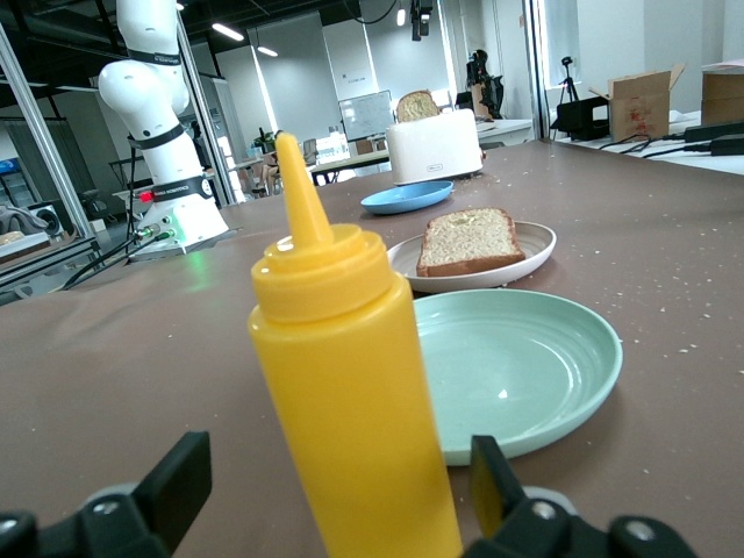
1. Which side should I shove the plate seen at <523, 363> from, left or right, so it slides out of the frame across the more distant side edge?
right
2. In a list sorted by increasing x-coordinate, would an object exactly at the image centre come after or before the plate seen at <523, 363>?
before
